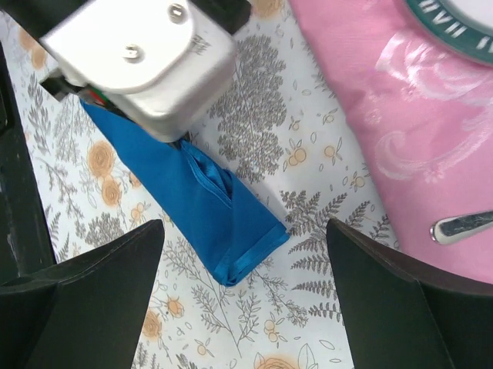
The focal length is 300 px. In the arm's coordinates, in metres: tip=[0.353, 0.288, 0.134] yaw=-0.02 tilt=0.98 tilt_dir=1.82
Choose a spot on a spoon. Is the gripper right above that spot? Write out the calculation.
Spoon: at (449, 231)
Where the gripper would land: (295, 217)
Offset right in the image ≈ 0.110 m
Offset up in the image ≈ -0.008 m
Image right, in the arm's axes = (cos(yaw), sin(yaw)) = (cos(-0.02), sin(-0.02)) = (1.000, -0.020)
Image up, in the arm's axes = (-sin(yaw), cos(yaw)) = (0.020, 1.000)
Move = offset right * image right + offset up * image up = 0.110 * (1.000, -0.020) + (-0.008) * (0.020, 1.000) = (0.110, -0.010) m
Goal = tip + move = (0.353, 0.288) + (0.110, -0.010) = (0.463, 0.278) m
Distance to move = sqrt(0.110^2 + (-0.010)^2) = 0.110 m
Lined up (within 0.02 m)? 0.110 >= 0.02, so no
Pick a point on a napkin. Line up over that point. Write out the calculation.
Napkin: at (232, 231)
Where the gripper would land: (295, 217)
Offset right in the image ≈ -0.045 m
Offset up in the image ≈ -0.011 m
Image right, in the arm's axes = (cos(yaw), sin(yaw)) = (cos(-0.02), sin(-0.02)) = (1.000, -0.020)
Image up, in the arm's axes = (-sin(yaw), cos(yaw)) = (0.020, 1.000)
Move = offset right * image right + offset up * image up = -0.045 * (1.000, -0.020) + (-0.011) * (0.020, 1.000) = (-0.045, -0.010) m
Goal = tip + move = (0.353, 0.288) + (-0.045, -0.010) = (0.308, 0.278) m
Distance to move = sqrt((-0.045)^2 + (-0.010)^2) = 0.046 m
Lined up before the move (within 0.02 m)? 0.046 >= 0.02, so no
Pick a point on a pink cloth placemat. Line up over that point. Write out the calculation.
Pink cloth placemat: at (417, 101)
Where the gripper would land: (295, 217)
Offset right in the image ≈ 0.090 m
Offset up in the image ≈ 0.082 m
Image right, in the arm's axes = (cos(yaw), sin(yaw)) = (cos(-0.02), sin(-0.02)) = (1.000, -0.020)
Image up, in the arm's axes = (-sin(yaw), cos(yaw)) = (0.020, 1.000)
Move = offset right * image right + offset up * image up = 0.090 * (1.000, -0.020) + 0.082 * (0.020, 1.000) = (0.092, 0.080) m
Goal = tip + move = (0.353, 0.288) + (0.092, 0.080) = (0.445, 0.368) m
Distance to move = sqrt(0.092^2 + 0.080^2) = 0.122 m
Lined up before the move (within 0.02 m)? 0.122 >= 0.02, so no
